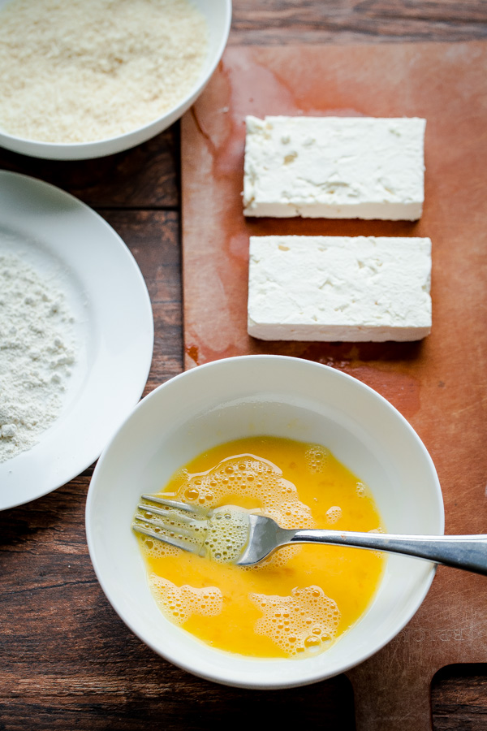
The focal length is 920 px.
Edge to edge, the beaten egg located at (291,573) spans 4.1 inches.
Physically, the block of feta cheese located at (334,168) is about 3.6 inches in length.
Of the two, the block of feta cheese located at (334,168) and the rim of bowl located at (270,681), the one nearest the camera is the rim of bowl.
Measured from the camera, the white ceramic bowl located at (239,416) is 16.8 inches away.
